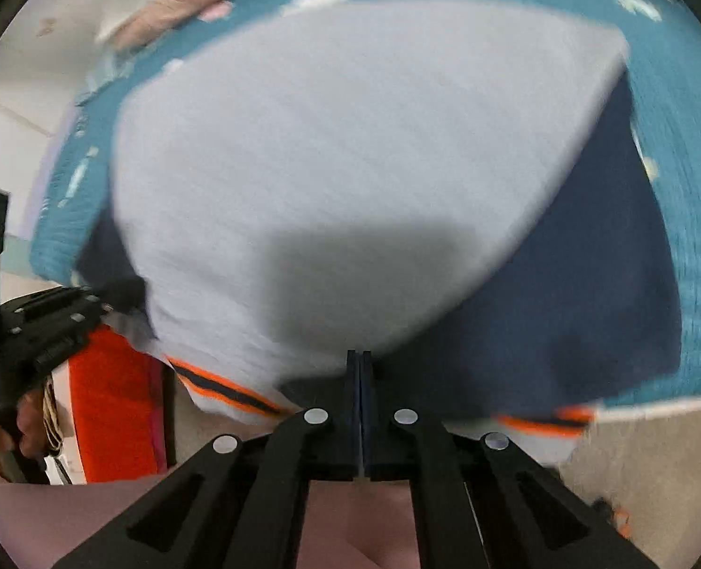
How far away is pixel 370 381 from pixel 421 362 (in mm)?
30

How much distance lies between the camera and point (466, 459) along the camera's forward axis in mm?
65

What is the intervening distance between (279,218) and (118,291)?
0.393ft

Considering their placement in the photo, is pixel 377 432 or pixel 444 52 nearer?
pixel 377 432

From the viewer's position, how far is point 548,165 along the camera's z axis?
4.07 inches

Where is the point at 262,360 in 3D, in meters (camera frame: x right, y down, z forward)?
(-0.044, 0.037, 0.135)

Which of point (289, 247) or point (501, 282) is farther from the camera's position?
point (289, 247)

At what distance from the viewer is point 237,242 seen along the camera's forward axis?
0.140 m

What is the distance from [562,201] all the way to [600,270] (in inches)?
1.44

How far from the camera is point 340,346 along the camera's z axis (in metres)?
0.126

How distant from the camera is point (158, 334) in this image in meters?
0.158

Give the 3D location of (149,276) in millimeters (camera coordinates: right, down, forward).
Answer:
(-133, -5, 158)

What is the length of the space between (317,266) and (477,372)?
0.280 feet

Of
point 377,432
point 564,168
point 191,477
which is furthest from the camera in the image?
point 564,168

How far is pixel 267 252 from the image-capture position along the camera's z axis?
0.136 meters

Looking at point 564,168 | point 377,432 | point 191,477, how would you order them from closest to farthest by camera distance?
point 191,477, point 377,432, point 564,168

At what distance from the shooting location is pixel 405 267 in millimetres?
119

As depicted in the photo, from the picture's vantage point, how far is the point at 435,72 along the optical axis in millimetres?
117

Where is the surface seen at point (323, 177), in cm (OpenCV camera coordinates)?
(-1.3, -5.0, 12.9)

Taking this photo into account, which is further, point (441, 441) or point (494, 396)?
point (494, 396)

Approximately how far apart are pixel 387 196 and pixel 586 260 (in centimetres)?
9.7

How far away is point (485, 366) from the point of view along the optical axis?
0.110 meters

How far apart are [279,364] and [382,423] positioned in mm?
69
